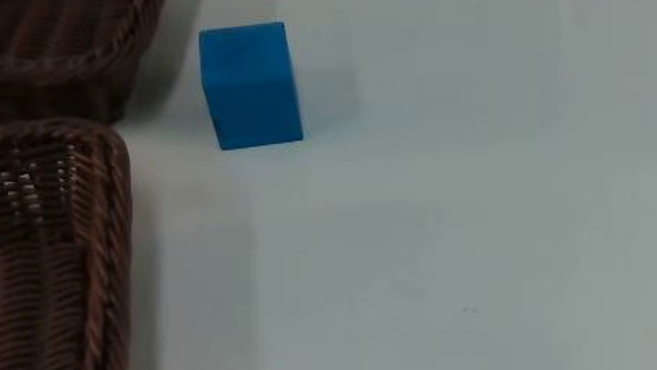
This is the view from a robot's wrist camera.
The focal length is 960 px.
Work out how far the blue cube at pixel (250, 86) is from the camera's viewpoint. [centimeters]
53.0 cm
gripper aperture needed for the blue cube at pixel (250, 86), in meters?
0.048 m
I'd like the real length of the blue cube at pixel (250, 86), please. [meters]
0.069 m
